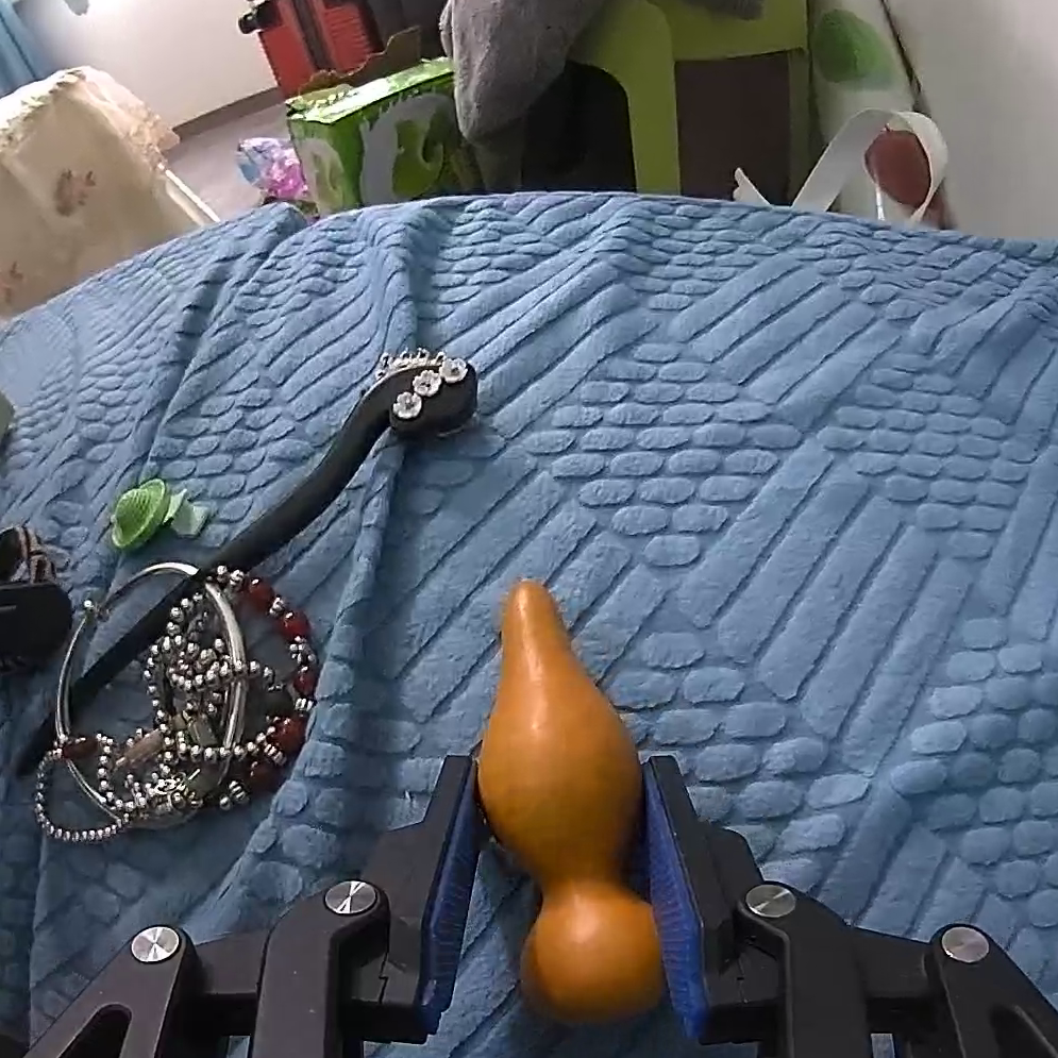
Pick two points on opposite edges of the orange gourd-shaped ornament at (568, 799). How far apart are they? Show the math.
True size ~ 2.7 cm
Edge pixels: (483, 809), (643, 791)
Size in the image = sqrt((643 - 483)**2 + (809 - 791)**2) = 161 px
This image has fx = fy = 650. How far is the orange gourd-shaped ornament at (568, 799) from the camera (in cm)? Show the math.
Depth = focal length * true size / size in the image = 650 * 2.7 / 161 = 10.9 cm
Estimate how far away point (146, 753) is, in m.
0.132
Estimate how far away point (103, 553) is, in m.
0.169
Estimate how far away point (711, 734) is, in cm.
13.0
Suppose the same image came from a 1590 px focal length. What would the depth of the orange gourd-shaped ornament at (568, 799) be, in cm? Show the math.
Depth = focal length * true size / size in the image = 1590 * 2.7 / 161 = 26.7 cm
